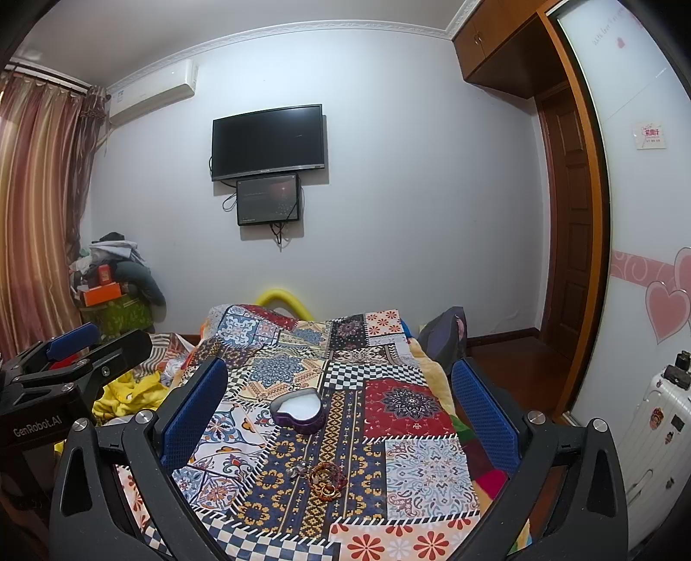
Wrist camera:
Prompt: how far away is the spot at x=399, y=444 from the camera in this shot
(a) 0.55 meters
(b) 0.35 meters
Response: b

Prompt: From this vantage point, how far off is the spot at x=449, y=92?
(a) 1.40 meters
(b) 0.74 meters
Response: a

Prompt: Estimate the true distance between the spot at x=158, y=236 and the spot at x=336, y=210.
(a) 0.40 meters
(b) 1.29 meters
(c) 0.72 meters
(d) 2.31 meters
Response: b

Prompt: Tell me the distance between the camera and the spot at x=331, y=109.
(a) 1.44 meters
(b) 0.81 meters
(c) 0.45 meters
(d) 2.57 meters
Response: a

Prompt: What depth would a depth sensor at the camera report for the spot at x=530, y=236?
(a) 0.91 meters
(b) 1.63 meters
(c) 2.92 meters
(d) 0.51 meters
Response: b

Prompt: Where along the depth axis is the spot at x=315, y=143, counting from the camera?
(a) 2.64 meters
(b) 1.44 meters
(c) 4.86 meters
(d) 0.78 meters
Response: b

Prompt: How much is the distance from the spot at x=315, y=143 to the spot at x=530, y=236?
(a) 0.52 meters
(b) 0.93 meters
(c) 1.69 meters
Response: c

